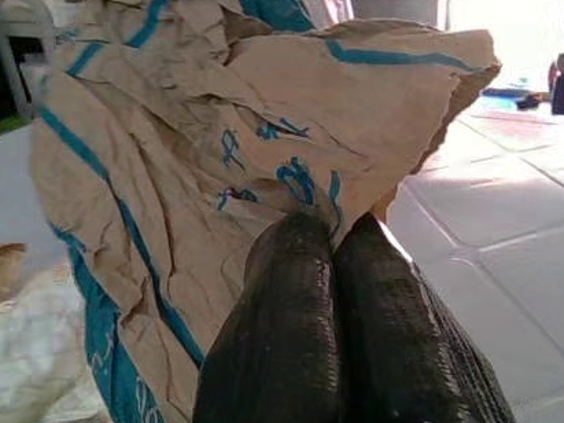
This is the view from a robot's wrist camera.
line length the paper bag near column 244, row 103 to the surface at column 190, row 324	1.9 inches
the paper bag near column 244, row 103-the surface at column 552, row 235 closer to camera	the paper bag near column 244, row 103
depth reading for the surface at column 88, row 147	5.2 inches
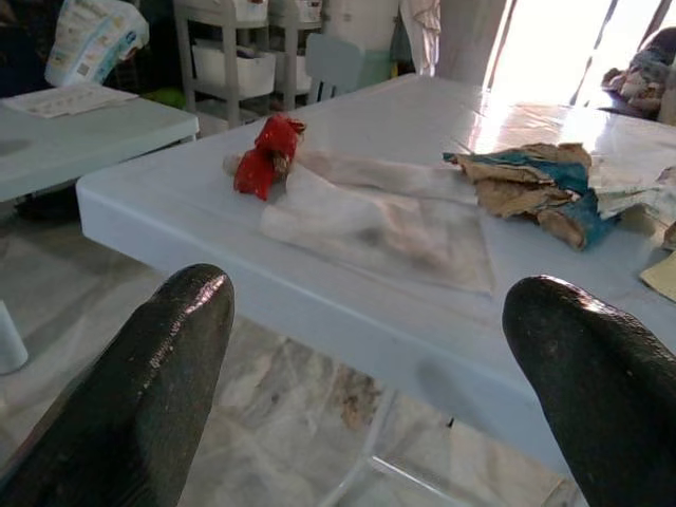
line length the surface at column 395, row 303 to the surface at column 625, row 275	6.7 inches
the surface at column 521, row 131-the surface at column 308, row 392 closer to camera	the surface at column 521, row 131
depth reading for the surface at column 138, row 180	13.0 inches
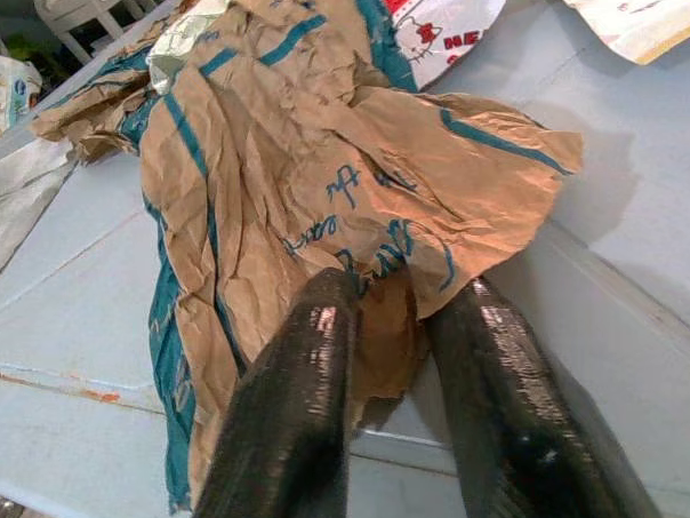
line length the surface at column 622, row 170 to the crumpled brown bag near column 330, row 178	2.7 inches
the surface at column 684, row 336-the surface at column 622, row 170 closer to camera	the surface at column 684, row 336
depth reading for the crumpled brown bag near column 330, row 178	4.7 inches
